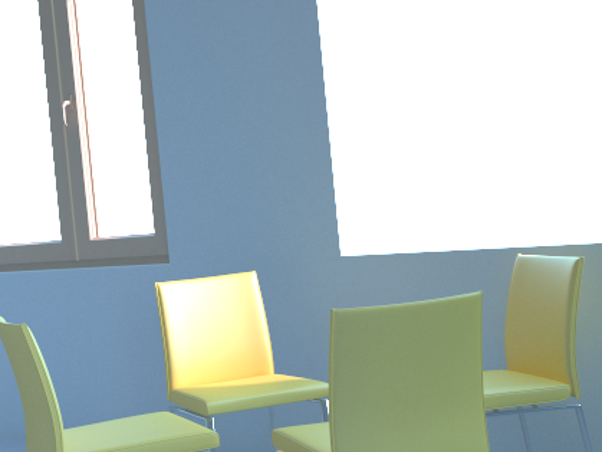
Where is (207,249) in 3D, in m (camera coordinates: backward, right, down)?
(-4.61, -0.34, 0.09)

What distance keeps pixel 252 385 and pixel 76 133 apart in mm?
1619

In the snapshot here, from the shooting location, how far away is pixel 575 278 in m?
3.48

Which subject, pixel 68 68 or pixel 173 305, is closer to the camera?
pixel 173 305

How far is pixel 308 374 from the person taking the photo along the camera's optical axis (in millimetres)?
4400

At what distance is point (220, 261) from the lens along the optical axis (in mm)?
4579

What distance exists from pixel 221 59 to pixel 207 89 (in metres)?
0.12

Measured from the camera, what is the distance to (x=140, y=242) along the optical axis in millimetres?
4870

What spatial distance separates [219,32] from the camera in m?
4.50

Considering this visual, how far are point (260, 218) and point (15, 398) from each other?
1.53m

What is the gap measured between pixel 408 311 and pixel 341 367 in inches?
7.3

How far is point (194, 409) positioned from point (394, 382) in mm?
1094

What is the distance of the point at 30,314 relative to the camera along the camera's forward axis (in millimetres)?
5178

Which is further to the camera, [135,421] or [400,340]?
[135,421]

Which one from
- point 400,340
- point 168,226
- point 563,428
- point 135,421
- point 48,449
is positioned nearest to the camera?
point 400,340

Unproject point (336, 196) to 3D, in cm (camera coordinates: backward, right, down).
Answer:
(-429, 12, -10)

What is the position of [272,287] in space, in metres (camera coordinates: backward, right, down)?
(-4.46, -0.10, 0.21)

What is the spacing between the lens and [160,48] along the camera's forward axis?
466cm

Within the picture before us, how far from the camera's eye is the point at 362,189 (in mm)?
4419

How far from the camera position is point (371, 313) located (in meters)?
2.69

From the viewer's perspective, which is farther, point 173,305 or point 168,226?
point 168,226

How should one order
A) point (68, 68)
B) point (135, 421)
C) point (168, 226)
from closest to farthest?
point (135, 421) → point (168, 226) → point (68, 68)

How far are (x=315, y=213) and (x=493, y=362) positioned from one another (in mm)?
782
